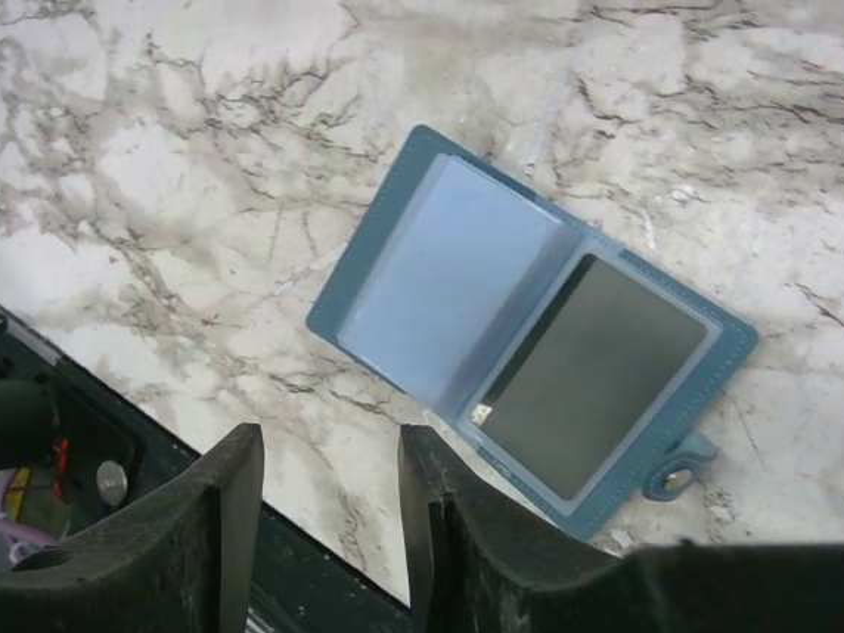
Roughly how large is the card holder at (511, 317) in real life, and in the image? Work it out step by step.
True span ≈ 16.8 cm
Opposite edges: (352, 237), (710, 461)
Apparent span = sqrt((710 - 352)^2 + (461 - 237)^2) = 422 px
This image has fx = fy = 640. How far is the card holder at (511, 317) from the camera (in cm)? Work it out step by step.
Depth = focal length * true span / apparent span = 640 * 16.8 / 422 = 25.5 cm
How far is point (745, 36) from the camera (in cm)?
22.5
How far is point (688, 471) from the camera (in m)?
0.238
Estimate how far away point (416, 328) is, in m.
0.277
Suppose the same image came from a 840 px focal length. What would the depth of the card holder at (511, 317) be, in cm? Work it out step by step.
Depth = focal length * true span / apparent span = 840 * 16.8 / 422 = 33.4 cm
